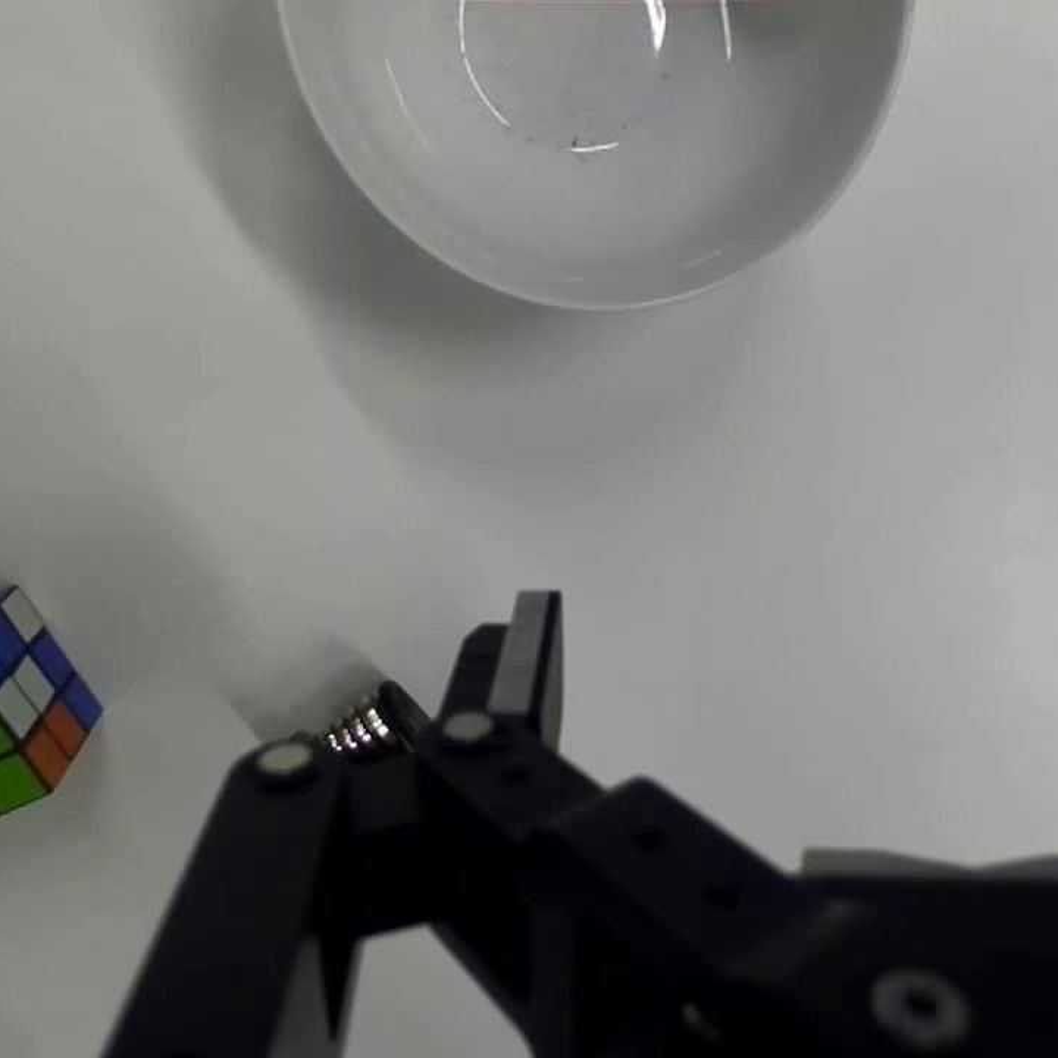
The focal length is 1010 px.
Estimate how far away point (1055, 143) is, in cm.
35.3
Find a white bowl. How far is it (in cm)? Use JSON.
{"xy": [601, 160], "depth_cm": 31.4}
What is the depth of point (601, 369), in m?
0.35
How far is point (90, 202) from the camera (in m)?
0.30
